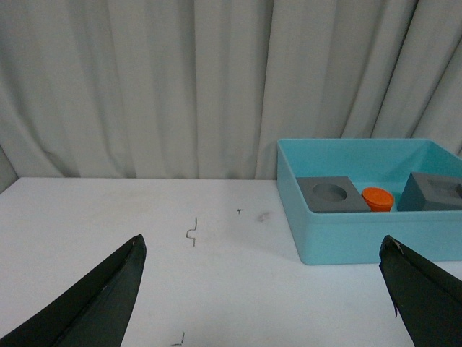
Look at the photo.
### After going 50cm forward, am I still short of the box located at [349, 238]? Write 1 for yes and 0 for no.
0

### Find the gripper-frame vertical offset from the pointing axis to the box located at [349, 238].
Down by 19.3cm

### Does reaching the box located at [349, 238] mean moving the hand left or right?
Right

